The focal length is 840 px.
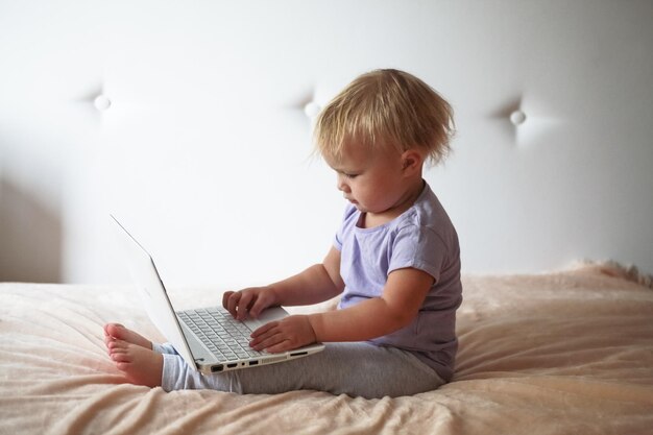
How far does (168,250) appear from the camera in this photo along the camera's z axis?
6.54ft

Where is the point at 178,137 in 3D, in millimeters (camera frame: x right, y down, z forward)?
(-342, -186, 1946)

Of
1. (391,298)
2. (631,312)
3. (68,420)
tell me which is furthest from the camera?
(631,312)

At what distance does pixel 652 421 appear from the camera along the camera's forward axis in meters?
1.18

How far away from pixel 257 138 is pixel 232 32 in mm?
246

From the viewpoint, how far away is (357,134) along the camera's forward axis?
1291 mm

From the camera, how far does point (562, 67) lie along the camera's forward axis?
6.48 ft

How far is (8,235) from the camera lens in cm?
195

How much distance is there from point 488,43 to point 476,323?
0.70 m

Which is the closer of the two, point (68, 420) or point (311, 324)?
point (68, 420)

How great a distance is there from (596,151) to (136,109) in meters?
1.09

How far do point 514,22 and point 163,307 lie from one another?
1185 mm

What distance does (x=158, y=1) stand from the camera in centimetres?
190

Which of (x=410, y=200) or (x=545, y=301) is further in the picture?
(x=545, y=301)

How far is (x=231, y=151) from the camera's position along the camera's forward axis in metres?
1.96

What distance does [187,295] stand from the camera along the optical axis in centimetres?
173

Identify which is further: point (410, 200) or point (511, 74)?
point (511, 74)

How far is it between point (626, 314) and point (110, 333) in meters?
1.02

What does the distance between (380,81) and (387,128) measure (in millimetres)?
94

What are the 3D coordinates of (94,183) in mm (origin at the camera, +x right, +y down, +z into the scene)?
(-541, -80, 1958)

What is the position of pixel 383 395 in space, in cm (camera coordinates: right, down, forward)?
(9, 27, 127)

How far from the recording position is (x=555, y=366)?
1426mm

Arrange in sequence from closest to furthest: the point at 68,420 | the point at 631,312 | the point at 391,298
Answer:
the point at 68,420 → the point at 391,298 → the point at 631,312
